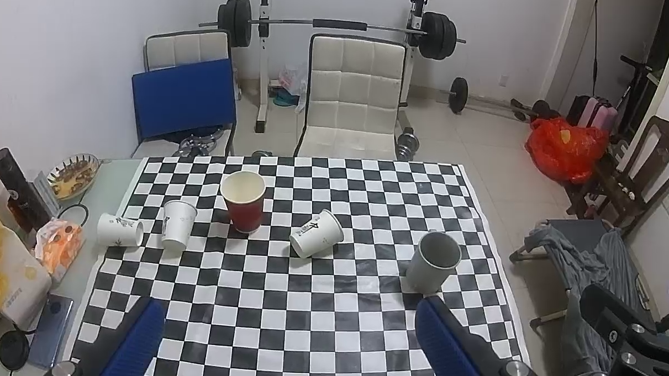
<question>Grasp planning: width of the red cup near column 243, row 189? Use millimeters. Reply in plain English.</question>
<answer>Probably around 74 millimetres.</answer>
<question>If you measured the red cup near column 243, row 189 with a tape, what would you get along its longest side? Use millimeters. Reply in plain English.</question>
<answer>I'd put the red cup near column 243, row 189 at 119 millimetres.</answer>
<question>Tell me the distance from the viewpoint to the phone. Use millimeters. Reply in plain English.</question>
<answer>The phone sits about 543 millimetres away.</answer>
